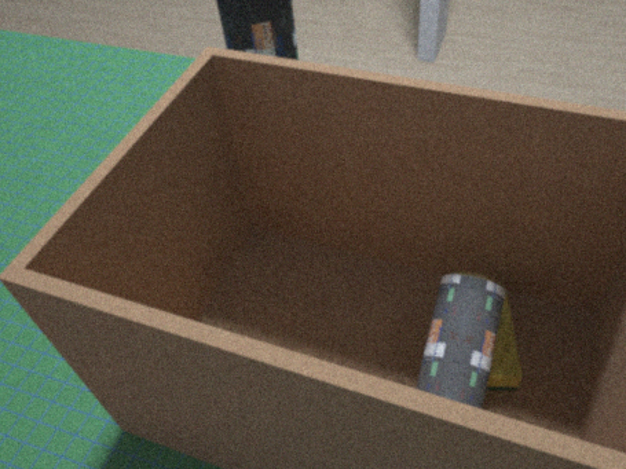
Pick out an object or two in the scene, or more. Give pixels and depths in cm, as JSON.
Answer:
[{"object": "can", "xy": [462, 337], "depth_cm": 44.5}]

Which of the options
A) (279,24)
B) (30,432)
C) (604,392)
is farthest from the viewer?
(279,24)

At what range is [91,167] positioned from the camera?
75.4cm

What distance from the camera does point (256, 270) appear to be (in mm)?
613

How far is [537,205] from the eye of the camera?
0.477 meters

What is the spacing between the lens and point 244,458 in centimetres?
43.6

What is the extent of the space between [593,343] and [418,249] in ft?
0.583

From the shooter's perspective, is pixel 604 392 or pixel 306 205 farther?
pixel 306 205

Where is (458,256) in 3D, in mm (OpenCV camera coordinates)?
(141, 21, 559)

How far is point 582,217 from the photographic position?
0.469 meters

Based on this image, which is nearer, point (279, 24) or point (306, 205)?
point (306, 205)

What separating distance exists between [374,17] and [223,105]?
86.20 inches

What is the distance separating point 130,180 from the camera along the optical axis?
42.6 cm

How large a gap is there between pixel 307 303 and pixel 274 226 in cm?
10.3

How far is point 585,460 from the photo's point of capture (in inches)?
9.79

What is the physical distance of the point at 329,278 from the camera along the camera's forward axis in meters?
0.598

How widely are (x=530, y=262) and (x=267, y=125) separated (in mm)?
270

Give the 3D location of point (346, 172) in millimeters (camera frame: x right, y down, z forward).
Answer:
(30, -57, 534)
